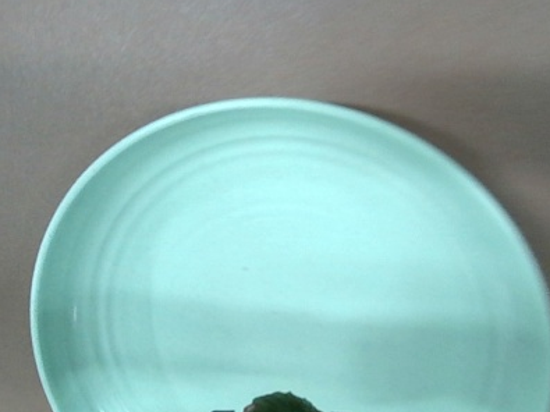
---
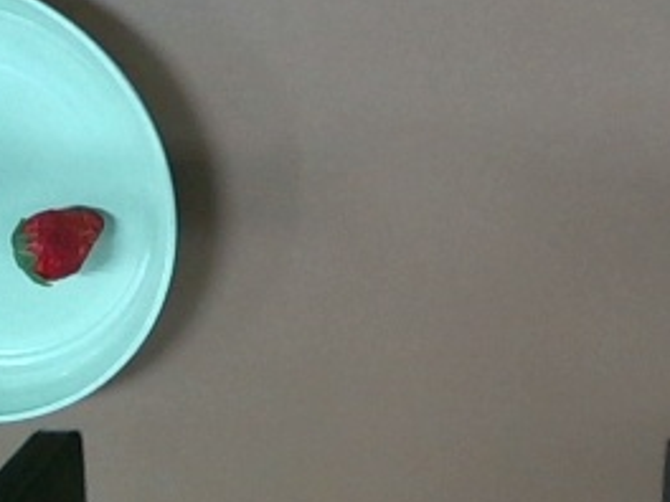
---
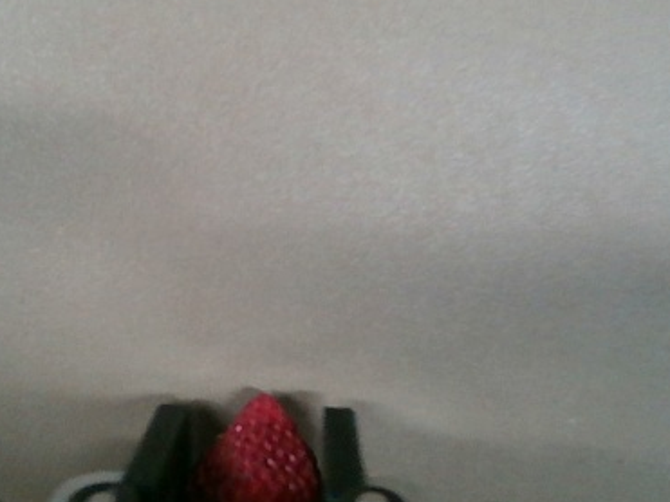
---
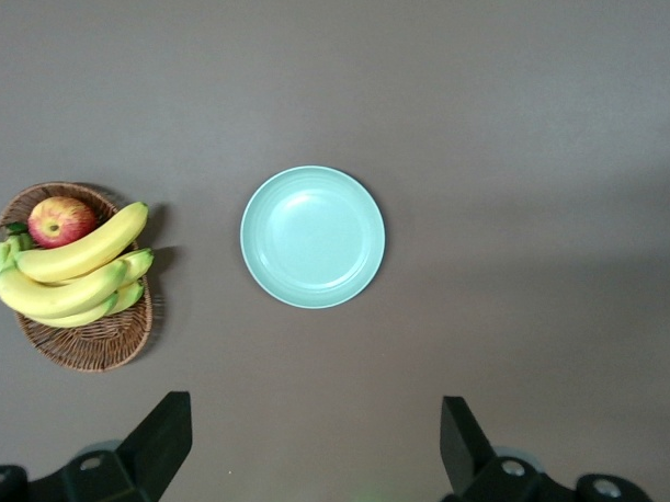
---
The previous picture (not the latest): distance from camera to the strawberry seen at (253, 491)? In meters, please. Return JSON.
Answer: {"result_m": 0.141}
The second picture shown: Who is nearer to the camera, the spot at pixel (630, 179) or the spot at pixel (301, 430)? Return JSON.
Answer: {"result": "spot at pixel (630, 179)"}
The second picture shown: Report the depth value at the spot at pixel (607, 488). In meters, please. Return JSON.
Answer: {"result_m": 0.438}
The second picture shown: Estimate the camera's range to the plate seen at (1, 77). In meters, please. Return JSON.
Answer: {"result_m": 0.425}
